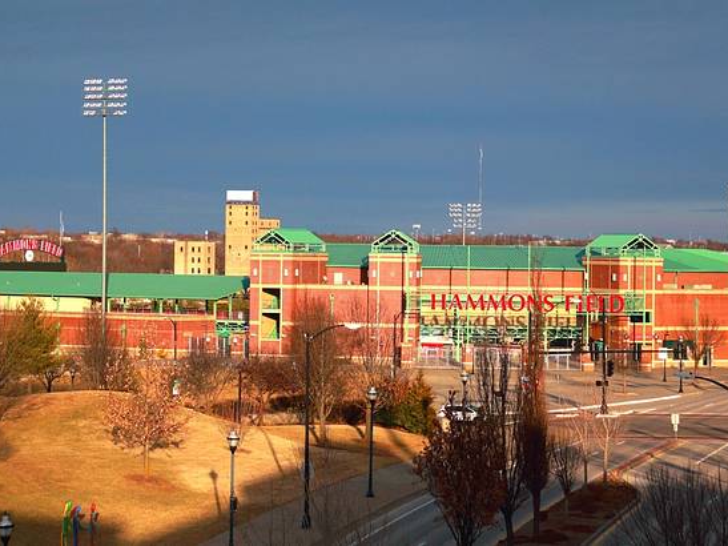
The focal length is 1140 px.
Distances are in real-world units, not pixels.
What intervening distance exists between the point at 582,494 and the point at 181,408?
21313mm

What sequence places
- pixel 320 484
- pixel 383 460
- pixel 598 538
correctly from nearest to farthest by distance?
pixel 598 538 → pixel 320 484 → pixel 383 460

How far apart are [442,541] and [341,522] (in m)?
3.45

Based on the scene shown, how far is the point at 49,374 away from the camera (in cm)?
7248

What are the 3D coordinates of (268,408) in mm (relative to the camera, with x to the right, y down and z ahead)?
(-6178, 8709, 73358)

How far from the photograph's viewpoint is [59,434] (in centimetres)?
5009

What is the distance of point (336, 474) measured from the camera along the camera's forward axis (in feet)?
163

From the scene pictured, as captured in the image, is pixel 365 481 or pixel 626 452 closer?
pixel 365 481

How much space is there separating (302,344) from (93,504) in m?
36.9

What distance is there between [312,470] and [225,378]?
22449mm

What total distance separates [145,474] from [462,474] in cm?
1917

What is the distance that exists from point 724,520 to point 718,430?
4520 cm

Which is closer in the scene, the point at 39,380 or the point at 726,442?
the point at 726,442

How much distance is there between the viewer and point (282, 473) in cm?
4905

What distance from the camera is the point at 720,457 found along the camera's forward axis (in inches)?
2231

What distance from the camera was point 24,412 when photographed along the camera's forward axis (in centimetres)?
5302

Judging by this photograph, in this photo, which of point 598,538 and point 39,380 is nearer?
point 598,538

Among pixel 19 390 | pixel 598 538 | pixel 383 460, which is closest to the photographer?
pixel 598 538

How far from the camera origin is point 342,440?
197ft

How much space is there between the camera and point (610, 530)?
1562 inches

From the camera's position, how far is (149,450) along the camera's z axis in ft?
162

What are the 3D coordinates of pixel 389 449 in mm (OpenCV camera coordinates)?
(1297, 9068, 58683)

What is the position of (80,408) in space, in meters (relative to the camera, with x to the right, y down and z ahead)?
(-13.51, 6.44, 53.99)
